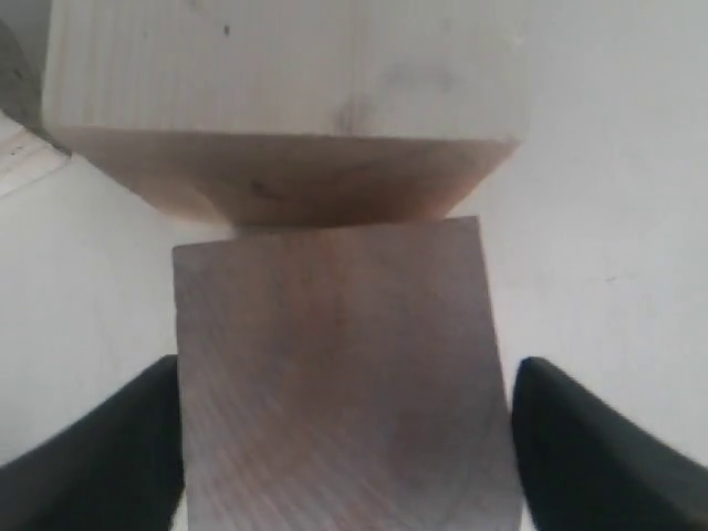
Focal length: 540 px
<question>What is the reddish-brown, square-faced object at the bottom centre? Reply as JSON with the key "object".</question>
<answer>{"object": "block"}</answer>
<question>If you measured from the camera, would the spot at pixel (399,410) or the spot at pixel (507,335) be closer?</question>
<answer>The spot at pixel (399,410), it seems.</answer>
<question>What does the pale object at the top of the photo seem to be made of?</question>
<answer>Light-coloured wood</answer>
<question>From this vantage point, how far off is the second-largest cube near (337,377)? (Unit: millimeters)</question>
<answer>That's 97mm.</answer>
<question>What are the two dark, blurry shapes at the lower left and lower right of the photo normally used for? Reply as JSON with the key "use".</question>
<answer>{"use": "gripping and holding objects"}</answer>
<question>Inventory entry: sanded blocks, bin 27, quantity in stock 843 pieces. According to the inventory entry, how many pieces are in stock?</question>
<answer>There are 843 pieces in stock.</answer>
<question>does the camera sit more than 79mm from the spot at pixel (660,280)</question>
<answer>Yes</answer>
